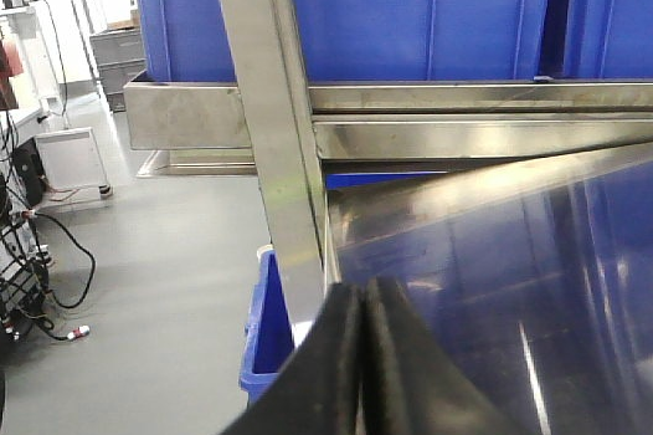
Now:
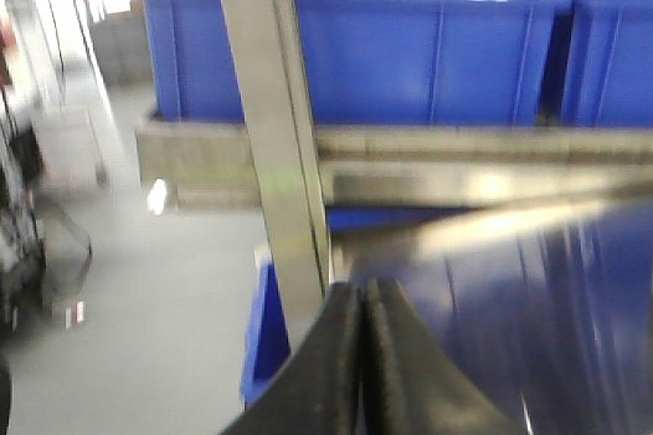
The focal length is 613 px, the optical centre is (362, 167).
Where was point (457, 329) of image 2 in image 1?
[460, 265]
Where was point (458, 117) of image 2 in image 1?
[457, 73]
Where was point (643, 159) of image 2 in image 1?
[650, 110]
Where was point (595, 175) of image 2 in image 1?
[601, 128]
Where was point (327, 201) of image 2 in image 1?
[323, 162]
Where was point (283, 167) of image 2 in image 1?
[276, 121]
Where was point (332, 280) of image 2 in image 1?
[329, 232]
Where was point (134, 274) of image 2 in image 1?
[138, 281]
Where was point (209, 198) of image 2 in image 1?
[201, 161]
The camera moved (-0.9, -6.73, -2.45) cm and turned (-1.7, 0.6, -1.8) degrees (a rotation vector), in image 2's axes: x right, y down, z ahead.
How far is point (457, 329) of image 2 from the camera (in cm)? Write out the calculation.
In image 1: (460, 265)
Lens distortion: small
Without the rotation = (460, 265) rotated by (1.7, -0.6, 1.8) degrees = (450, 249)
Disparity in y = 249 − 329 = -80 px
Pixels from centre = 249 − 167 = 82 px
Depth = (focal length × move down − pixels from centre × move ahead) / disparity = (613 × (-6.73) − 82 × (-2.45)) / (-80) = (-4125.49 − (-200.9)) / (-80) = -3924.59 / (-80) = 49.1 cm
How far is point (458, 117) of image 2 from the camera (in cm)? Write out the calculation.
In image 1: (457, 73)
Lens distortion: small
Without the rotation = (457, 73) rotated by (1.7, -0.6, 1.8) degrees = (454, 57)
Disparity in y = 57 − 117 = -60 px
Pixels from centre = 57 − 167 = -110 px
Depth = (focal length × move down − pixels from centre × move ahead) / disparity = (613 × (-6.73) − (-110) × (-2.45)) / (-60) = (-4125.49 − 269.5) / (-60) = -4394.99 / (-60) = 73.2 cm
